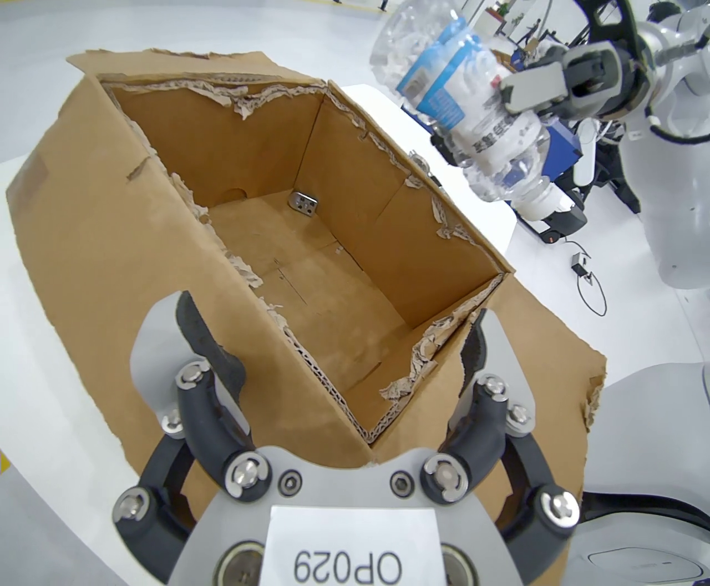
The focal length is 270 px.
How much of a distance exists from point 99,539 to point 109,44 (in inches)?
90.73

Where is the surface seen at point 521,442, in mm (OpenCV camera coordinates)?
(53, 43, 77)

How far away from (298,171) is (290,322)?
23.7 cm

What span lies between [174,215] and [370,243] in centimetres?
26.2

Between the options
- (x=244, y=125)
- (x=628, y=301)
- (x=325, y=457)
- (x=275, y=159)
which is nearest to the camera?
(x=325, y=457)

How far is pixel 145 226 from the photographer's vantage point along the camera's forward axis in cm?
13.6

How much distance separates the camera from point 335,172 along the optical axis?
14.00 inches

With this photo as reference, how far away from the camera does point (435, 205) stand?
0.284 meters

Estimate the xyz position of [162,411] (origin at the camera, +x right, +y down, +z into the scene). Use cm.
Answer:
(-5.4, 3.3, 7.6)

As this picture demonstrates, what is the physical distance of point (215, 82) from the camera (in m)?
0.228

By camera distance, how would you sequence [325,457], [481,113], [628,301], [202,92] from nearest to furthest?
[325,457], [481,113], [202,92], [628,301]

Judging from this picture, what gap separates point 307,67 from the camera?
6.833ft

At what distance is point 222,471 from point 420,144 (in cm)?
82.7

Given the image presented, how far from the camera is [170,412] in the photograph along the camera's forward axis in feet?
0.251

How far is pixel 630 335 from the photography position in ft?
7.228

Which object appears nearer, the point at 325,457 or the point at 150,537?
the point at 150,537

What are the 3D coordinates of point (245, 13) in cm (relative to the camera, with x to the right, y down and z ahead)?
(-87.8, -252.3, 214.9)

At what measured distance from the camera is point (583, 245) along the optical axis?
270.4 centimetres

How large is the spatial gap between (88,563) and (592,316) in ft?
9.579

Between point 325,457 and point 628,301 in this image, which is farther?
point 628,301

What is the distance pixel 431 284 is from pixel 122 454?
34.4 cm

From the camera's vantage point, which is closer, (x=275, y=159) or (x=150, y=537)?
(x=150, y=537)

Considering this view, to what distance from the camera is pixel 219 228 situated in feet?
1.084
